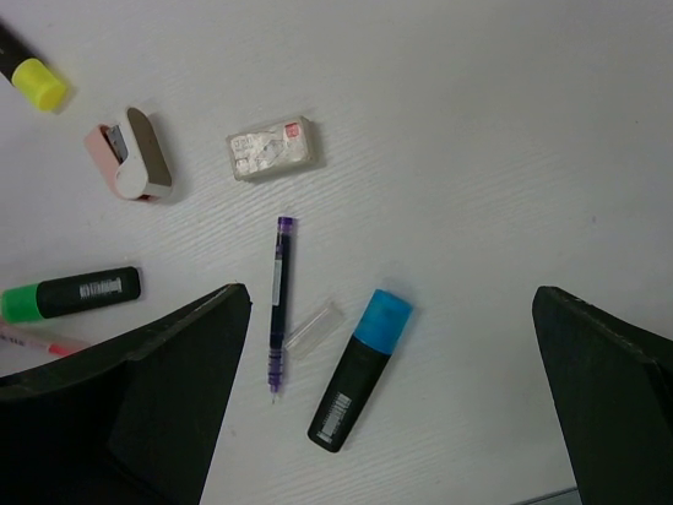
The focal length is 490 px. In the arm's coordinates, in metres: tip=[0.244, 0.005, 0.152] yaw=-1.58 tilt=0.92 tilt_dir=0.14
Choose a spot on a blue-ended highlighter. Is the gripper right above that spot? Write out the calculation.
Blue-ended highlighter: pixel (372, 346)
Going straight down, the gripper lands at: (439, 273)
Error right in the picture ≈ -0.039 m
Error up in the picture ≈ -0.043 m
Picture right, in the arm's axes = (cos(yaw), sin(yaw)) = (cos(-1.58), sin(-1.58)) = (-0.009, -1.000)
Picture up, in the arm's axes = (-sin(yaw), cos(yaw)) = (1.000, -0.009)
Move = error right · picture right + error up · picture up = -0.039 · (-0.009, -1.000) + (-0.043) · (1.000, -0.009) = (-0.043, 0.039) m
Goal = tip + move = (0.244, 0.005) + (-0.043, 0.039) = (0.201, 0.044) m
Length of the move = √((-0.043)² + 0.039²) = 0.058 m
Lined up (within 0.02 m)? 0.058 ≥ 0.02, so no
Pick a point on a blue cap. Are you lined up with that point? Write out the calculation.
Blue cap: pixel (387, 313)
Going straight down, the gripper lands at: (439, 273)
Error right in the picture ≈ -0.030 m
Error up in the picture ≈ -0.023 m
Picture right, in the arm's axes = (cos(yaw), sin(yaw)) = (cos(-1.58), sin(-1.58)) = (-0.009, -1.000)
Picture up, in the arm's axes = (-sin(yaw), cos(yaw)) = (1.000, -0.009)
Move = error right · picture right + error up · picture up = -0.030 · (-0.009, -1.000) + (-0.023) · (1.000, -0.009) = (-0.023, 0.030) m
Goal = tip + move = (0.244, 0.005) + (-0.023, 0.030) = (0.221, 0.035) m
Length of the move = √((-0.023)² + 0.030²) = 0.038 m
Lined up (within 0.02 m)? 0.038 ≥ 0.02, so no
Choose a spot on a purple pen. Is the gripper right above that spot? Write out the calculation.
Purple pen: pixel (285, 223)
Going straight down, the gripper lands at: (439, 273)
Error right in the picture ≈ -0.100 m
Error up in the picture ≈ 0.032 m
Picture right, in the arm's axes = (cos(yaw), sin(yaw)) = (cos(-1.58), sin(-1.58)) = (-0.009, -1.000)
Picture up, in the arm's axes = (-sin(yaw), cos(yaw)) = (1.000, -0.009)
Move = error right · picture right + error up · picture up = -0.100 · (-0.009, -1.000) + 0.032 · (1.000, -0.009) = (0.033, 0.100) m
Goal = tip + move = (0.244, 0.005) + (0.033, 0.100) = (0.277, 0.105) m
Length of the move = √(0.033² + 0.100²) = 0.105 m
Lined up (within 0.02 m)? 0.105 ≥ 0.02, so no
